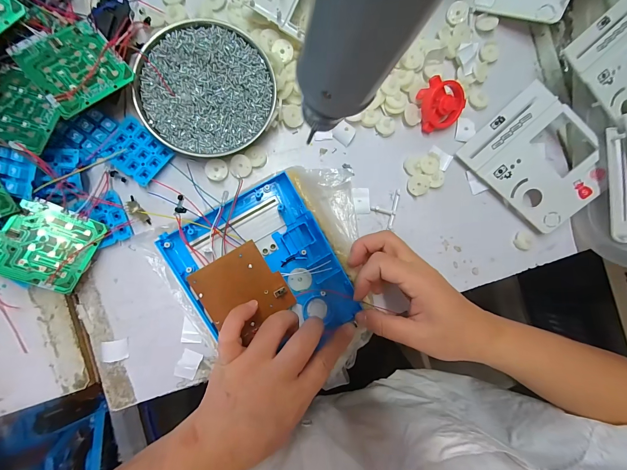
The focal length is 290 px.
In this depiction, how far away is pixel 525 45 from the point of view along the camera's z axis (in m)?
0.353

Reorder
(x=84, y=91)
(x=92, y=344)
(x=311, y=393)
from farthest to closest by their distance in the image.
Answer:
(x=92, y=344) > (x=84, y=91) > (x=311, y=393)

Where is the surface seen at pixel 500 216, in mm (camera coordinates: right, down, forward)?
(220, -21, 341)

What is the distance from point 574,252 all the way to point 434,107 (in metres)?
0.248

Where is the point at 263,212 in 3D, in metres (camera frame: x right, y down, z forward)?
(-0.048, -0.021, 0.278)

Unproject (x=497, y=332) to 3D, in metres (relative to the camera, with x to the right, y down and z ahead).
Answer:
(0.154, 0.082, 0.242)

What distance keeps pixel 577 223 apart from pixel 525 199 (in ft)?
0.256

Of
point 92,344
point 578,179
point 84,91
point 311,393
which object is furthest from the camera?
point 578,179

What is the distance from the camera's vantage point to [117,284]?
29.8 cm

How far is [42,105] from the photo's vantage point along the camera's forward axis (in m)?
0.253

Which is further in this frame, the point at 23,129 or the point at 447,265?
the point at 447,265

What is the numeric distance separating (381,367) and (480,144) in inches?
12.48

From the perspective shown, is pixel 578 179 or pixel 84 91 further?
pixel 578 179

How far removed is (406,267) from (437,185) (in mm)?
134

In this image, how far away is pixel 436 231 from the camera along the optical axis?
0.335 m

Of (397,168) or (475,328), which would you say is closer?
(475,328)

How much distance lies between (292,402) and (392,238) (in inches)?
6.34

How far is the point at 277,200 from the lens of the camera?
11.06 inches

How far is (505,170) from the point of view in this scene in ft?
1.073

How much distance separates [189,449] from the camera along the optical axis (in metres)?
0.218

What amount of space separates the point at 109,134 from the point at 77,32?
0.286 ft

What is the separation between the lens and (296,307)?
28.7 centimetres

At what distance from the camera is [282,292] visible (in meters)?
0.268
